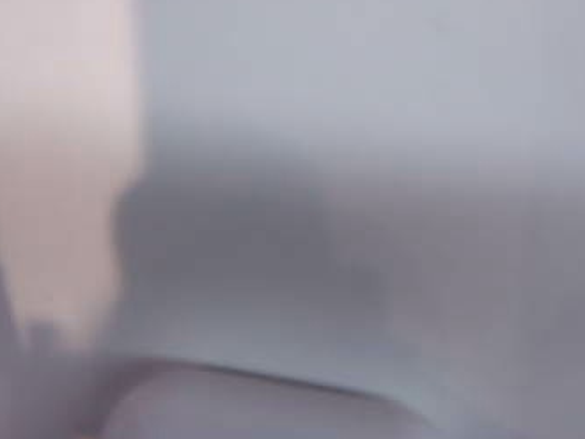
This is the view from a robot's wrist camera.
Tell me the distance from the viewpoint to the spot at pixel 7,388.

113 mm

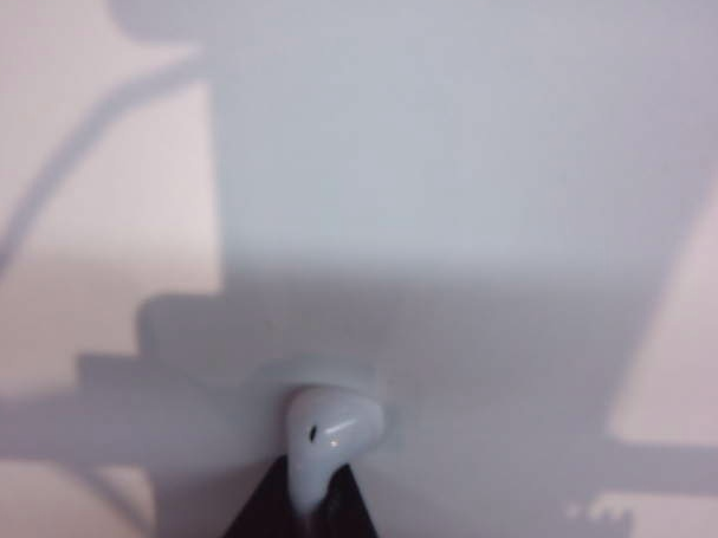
Tell me the distance from the viewpoint to the spot at pixel 607,461.

103 mm

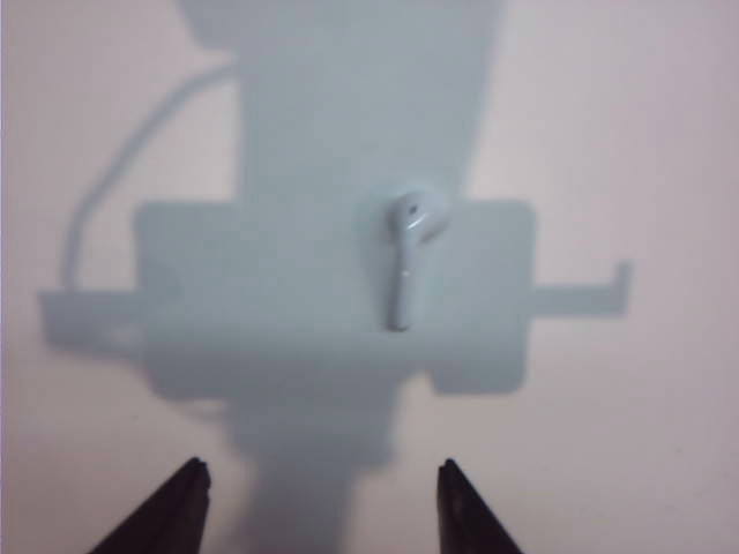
Tell me the distance from the viewpoint to the spot at pixel 253,74.

154 mm

